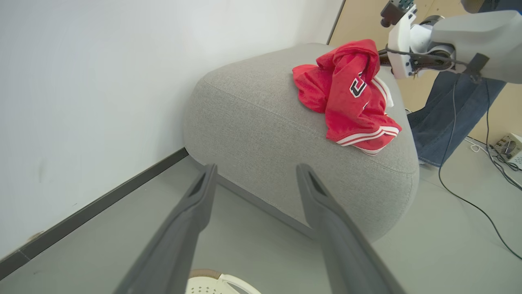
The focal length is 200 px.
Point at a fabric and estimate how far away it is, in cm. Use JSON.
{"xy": [343, 92], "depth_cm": 32.1}
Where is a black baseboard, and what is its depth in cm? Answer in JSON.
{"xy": [100, 205], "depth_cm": 46.2}
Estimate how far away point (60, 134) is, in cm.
32.0
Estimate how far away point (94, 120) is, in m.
0.361
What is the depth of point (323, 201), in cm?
8.4
